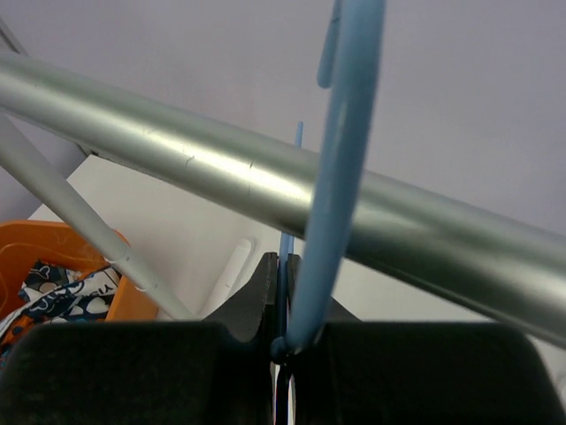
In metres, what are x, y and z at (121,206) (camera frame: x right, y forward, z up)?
(-0.350, 0.732, 0.020)

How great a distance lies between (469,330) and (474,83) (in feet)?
1.181

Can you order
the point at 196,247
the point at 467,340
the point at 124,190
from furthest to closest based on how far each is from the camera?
the point at 124,190
the point at 196,247
the point at 467,340

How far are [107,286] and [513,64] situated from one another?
54.3cm

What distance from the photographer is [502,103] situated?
32.8 centimetres

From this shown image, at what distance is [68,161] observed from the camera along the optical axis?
816 millimetres

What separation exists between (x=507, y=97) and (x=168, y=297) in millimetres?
408

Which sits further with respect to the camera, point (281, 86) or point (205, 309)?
point (205, 309)

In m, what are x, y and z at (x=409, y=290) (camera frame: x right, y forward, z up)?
(0.211, 0.590, -0.127)

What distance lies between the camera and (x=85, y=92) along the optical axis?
9.5cm

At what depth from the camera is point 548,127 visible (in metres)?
0.328

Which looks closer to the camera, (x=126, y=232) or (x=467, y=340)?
(x=467, y=340)

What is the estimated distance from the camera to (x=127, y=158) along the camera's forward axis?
0.091 metres

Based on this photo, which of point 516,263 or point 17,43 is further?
point 17,43

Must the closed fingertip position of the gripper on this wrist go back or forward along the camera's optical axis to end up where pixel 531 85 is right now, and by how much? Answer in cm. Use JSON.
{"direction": "forward", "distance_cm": 15.6}

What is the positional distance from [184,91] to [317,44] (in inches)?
9.63

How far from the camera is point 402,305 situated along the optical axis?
577mm

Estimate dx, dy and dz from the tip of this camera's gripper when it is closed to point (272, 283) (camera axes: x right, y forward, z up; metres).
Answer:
(-0.003, -0.039, -0.002)

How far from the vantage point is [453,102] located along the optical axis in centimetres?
34.8

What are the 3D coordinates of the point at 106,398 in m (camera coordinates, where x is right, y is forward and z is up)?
(-0.015, 0.029, -0.016)

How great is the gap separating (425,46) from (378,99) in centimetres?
7.6

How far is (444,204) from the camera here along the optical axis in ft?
0.223

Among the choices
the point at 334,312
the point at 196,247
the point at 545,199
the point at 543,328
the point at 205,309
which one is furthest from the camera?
the point at 196,247

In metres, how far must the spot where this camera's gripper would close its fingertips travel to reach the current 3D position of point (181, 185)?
0.073

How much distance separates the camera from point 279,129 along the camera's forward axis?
495 mm

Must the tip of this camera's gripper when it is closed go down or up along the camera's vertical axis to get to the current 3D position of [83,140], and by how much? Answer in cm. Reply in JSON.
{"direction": "up", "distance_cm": 4.1}

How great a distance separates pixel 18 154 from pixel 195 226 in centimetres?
50.6
